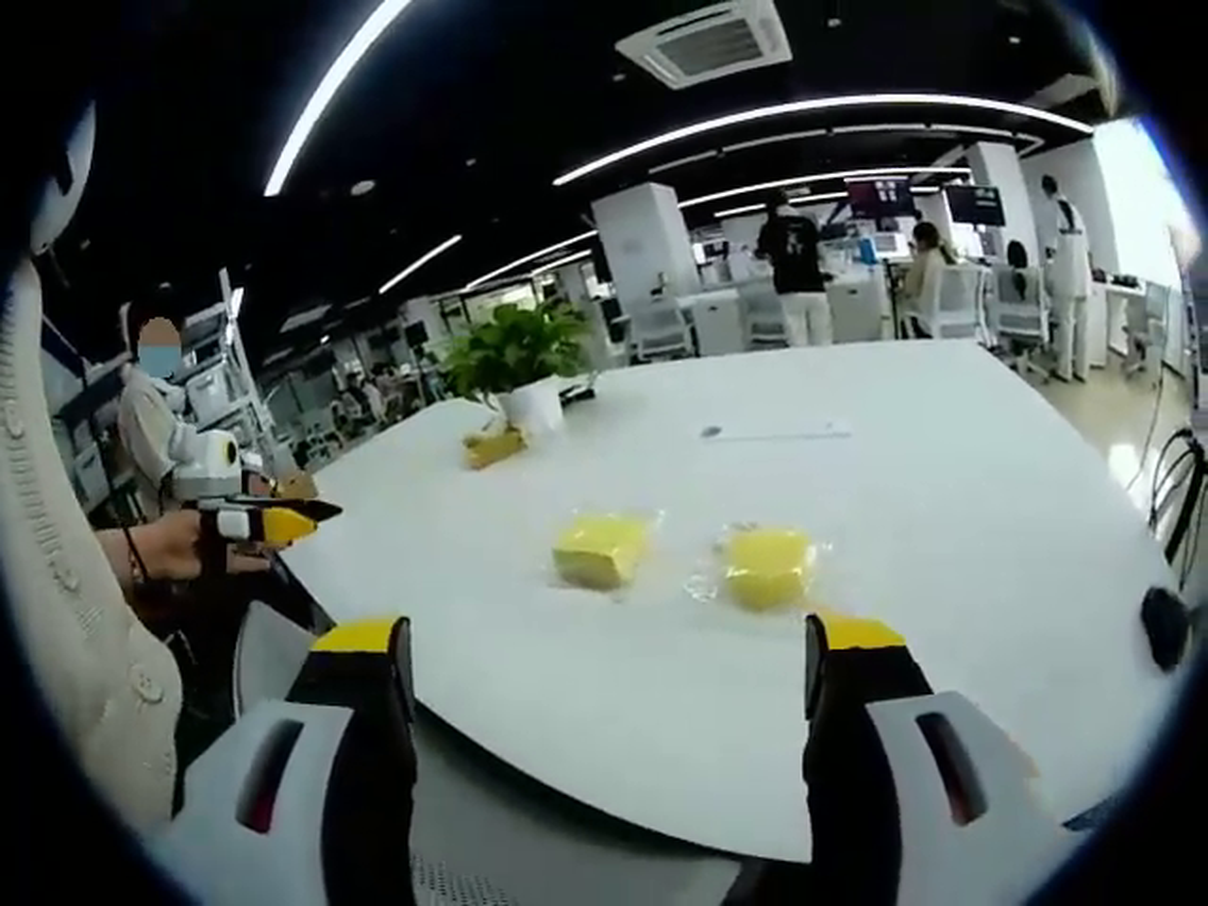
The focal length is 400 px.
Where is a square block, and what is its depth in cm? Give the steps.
Pixel: (603, 548)
Edge pixels: (553, 548), (642, 555)
Span in pixels = √((642 − 553)² + (555 − 548)²) = 89 px
Physical span ≈ 9.8 cm
Distance from the camera = focal length × physical span / span in pixels = 400 × 9.8 / 89 = 44.0 cm
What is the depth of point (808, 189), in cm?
503.5
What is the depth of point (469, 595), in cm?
45.2
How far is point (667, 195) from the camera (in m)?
5.251
